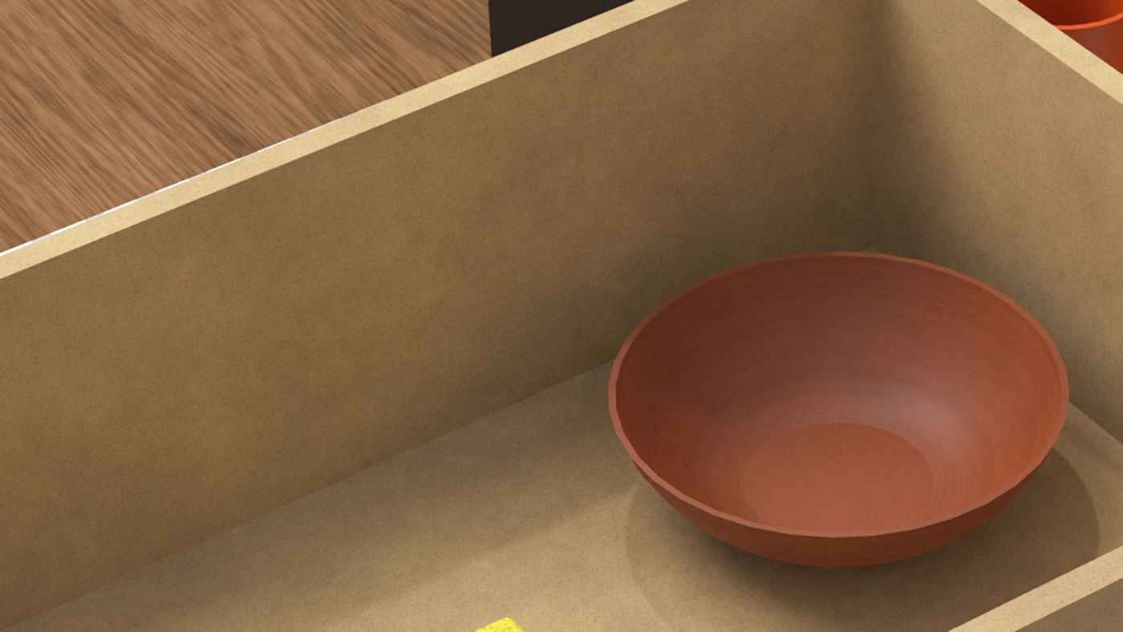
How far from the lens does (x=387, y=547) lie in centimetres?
179.0

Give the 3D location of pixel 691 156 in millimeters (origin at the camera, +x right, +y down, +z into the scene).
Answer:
(55, -67, 1848)

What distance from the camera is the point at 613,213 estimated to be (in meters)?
1.838

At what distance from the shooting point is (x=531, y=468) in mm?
1827

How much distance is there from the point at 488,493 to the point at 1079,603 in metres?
0.382

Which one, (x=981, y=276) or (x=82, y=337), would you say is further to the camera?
(x=981, y=276)

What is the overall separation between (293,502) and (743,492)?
187mm

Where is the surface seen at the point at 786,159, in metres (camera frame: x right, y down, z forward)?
(0.097, -0.067, 1.881)

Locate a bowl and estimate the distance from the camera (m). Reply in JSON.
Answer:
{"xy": [838, 405], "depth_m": 1.842}

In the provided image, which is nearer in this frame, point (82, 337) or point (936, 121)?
point (82, 337)

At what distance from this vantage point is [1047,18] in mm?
1981

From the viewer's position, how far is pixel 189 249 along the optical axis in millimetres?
1714

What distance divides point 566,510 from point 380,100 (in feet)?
5.409

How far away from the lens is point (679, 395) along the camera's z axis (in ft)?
5.978

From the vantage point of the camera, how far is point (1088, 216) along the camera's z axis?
5.836 feet

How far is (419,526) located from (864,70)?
281mm

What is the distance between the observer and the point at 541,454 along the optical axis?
1.834m
